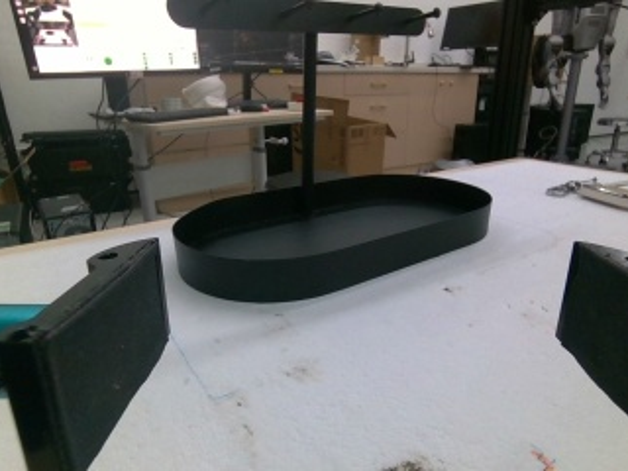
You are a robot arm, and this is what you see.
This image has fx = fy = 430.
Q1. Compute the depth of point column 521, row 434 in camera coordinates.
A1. 17.1 cm

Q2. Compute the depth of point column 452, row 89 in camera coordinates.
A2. 322.1 cm

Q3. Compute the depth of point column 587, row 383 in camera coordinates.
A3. 19.8 cm

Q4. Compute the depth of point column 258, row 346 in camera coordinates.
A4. 23.1 cm

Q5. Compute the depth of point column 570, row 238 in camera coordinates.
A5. 37.3 cm

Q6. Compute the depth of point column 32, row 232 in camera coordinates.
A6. 155.2 cm

